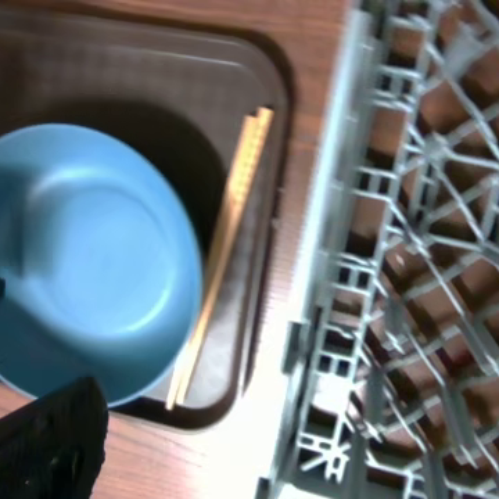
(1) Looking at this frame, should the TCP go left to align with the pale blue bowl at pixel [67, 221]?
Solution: yes
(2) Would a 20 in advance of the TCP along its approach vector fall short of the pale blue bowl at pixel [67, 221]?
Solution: no
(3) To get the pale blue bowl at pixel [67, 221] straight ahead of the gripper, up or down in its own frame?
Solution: down
